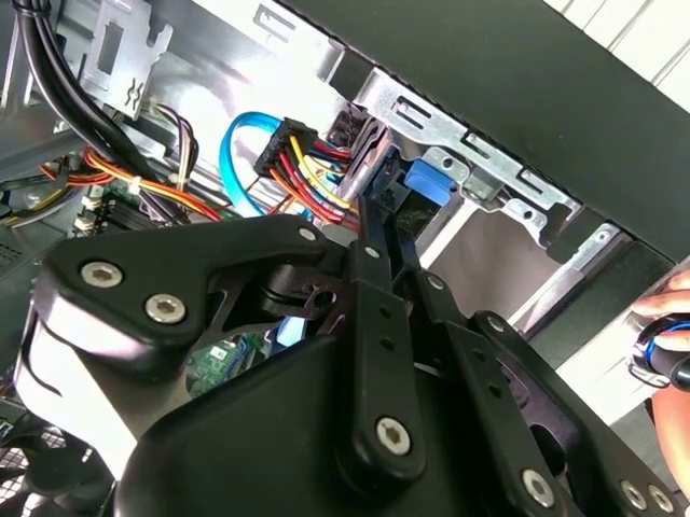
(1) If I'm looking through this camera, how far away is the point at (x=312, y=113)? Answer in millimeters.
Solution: 293 millimeters
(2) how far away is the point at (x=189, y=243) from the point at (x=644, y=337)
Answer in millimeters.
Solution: 385 millimeters
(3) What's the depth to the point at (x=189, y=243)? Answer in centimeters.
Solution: 8.8 centimeters
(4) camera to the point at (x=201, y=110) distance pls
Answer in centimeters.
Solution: 29.7 centimeters
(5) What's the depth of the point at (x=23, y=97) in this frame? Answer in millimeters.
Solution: 196 millimeters
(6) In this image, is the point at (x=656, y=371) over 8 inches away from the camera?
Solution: yes
